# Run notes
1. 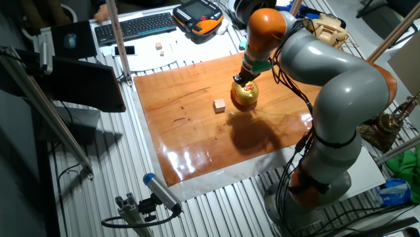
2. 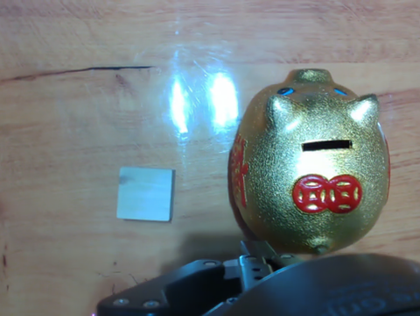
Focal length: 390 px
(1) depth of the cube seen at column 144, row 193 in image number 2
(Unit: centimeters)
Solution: 37 cm.
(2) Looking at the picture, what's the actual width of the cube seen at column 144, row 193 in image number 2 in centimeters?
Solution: 5 cm.
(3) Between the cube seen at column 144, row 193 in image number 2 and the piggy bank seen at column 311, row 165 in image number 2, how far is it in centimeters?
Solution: 16 cm.
